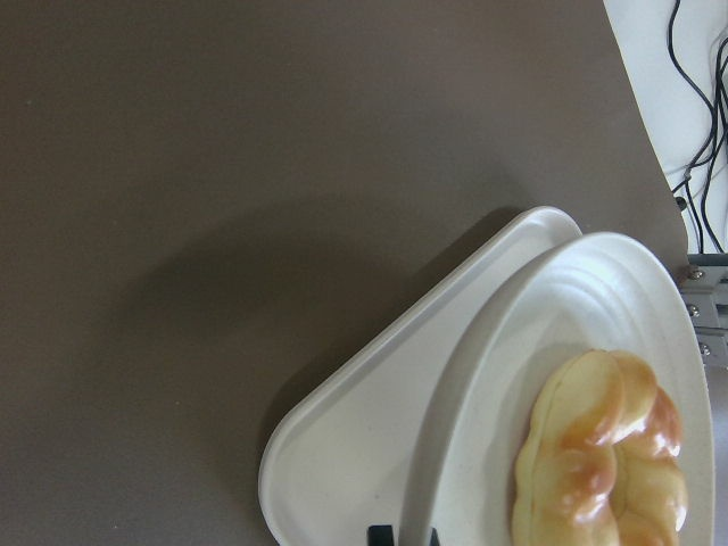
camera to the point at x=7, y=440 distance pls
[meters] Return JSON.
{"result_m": 0.166}

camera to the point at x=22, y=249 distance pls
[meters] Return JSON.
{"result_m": 0.168}

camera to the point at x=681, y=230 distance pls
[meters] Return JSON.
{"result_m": 0.374}

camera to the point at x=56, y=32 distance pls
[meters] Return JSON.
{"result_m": 0.174}

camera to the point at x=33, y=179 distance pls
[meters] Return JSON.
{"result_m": 0.170}

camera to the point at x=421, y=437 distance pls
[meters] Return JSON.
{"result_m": 0.156}

